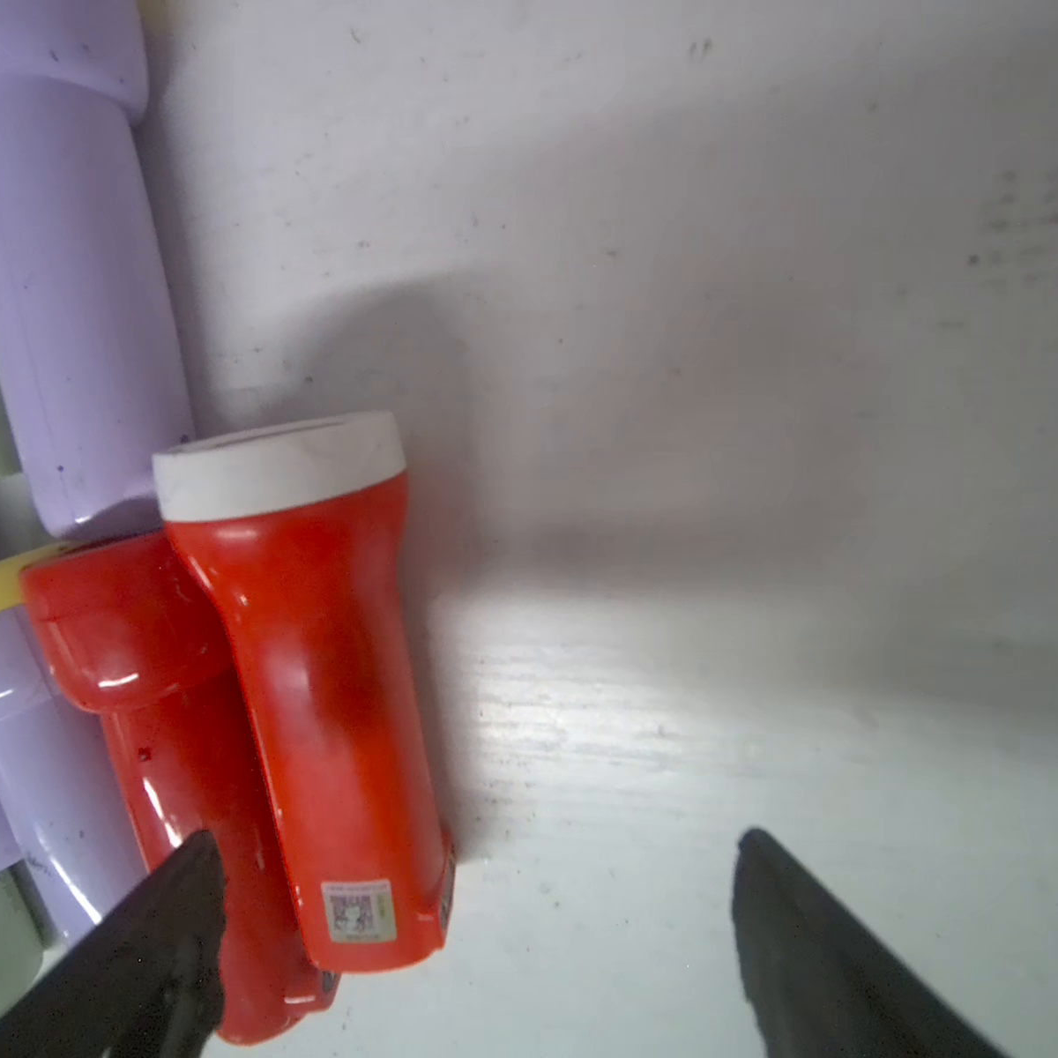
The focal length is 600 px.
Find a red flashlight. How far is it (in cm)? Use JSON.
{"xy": [286, 501], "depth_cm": 10.4}
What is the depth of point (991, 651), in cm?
11.3
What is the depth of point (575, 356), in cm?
12.6
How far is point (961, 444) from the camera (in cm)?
10.9
